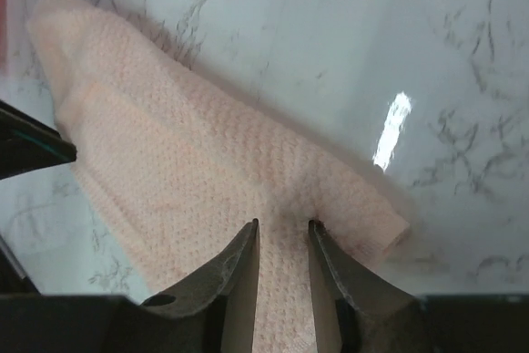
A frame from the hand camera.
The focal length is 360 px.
Input: how much further does the gripper need to advance to be level with the pink towel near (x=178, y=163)
Give it in centimeters.
Output: 5 cm
Input: how far is the pink towel off the gripper centerline, left or right (centimeters)?
Output: 6 cm to the left
